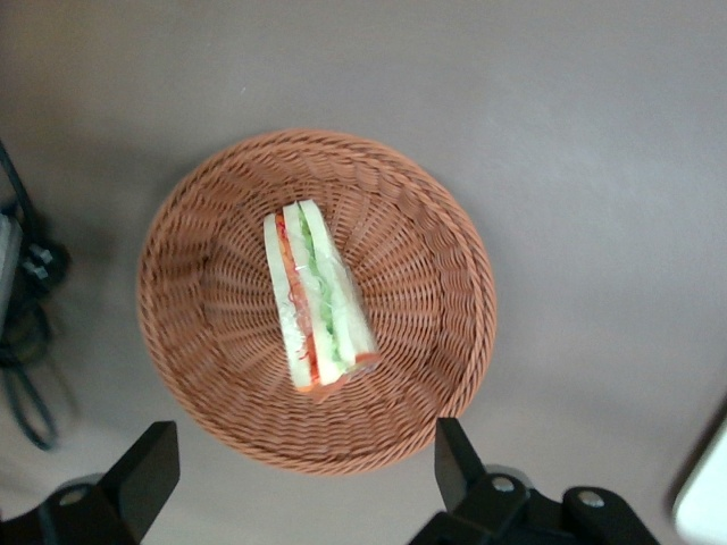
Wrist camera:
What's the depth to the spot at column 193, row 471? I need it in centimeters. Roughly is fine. 47 centimeters from the camera.
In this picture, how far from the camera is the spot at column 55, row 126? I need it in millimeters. I'd say 385 millimeters.
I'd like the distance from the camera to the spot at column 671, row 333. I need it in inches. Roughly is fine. Roughly 15 inches from the viewpoint.
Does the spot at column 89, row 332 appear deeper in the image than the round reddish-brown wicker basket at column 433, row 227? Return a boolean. True
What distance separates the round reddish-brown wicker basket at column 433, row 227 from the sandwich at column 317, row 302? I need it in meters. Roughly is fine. Estimated: 0.11 meters.
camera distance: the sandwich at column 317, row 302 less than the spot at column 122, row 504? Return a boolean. False
